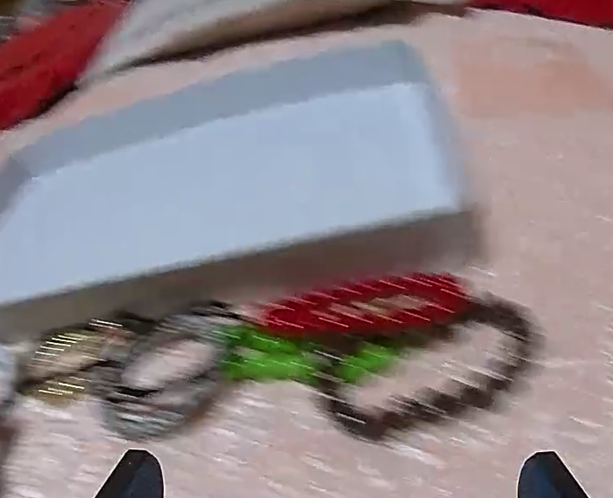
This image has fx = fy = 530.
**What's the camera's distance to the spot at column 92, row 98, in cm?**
52.9 centimeters

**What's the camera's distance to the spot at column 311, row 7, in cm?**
49.1 centimeters

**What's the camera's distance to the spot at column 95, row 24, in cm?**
61.2 centimeters

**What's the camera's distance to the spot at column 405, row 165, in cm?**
28.3 centimeters

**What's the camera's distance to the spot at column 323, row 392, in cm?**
18.2 centimeters

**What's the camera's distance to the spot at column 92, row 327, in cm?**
23.8 centimeters

